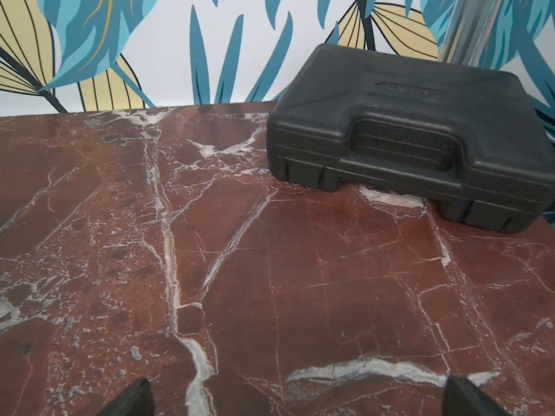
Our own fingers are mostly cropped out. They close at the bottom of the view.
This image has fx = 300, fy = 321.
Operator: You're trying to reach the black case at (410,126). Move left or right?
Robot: right
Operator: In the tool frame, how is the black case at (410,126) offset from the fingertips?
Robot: right: 9.0 centimetres, up: 4.2 centimetres and forward: 19.7 centimetres
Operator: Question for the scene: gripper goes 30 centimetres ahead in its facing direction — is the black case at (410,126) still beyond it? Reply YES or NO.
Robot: NO
